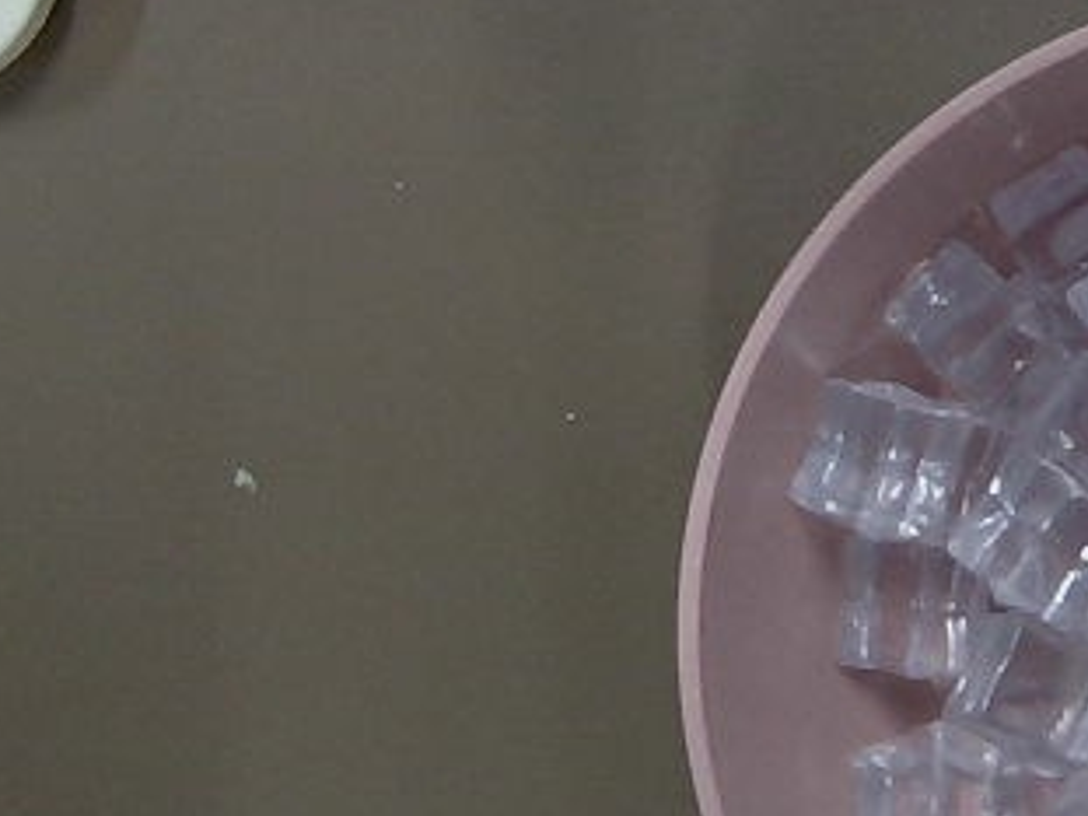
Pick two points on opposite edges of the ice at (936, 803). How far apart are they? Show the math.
Actual size ≈ 2.7 cm
Edges: (858, 803), (1012, 803)
Apparent size = 1012 - 858 = 154 px
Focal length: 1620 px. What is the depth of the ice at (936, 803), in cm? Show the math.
Depth = focal length · actual size / apparent size = 1620 · 2.7 / 154 = 28.4 cm
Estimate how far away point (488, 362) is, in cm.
37.1
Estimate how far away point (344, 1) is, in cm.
38.3
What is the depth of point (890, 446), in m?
0.28
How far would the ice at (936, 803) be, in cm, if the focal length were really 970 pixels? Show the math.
Depth = focal length · actual size / apparent size = 970 · 2.7 / 154 = 17.0 cm
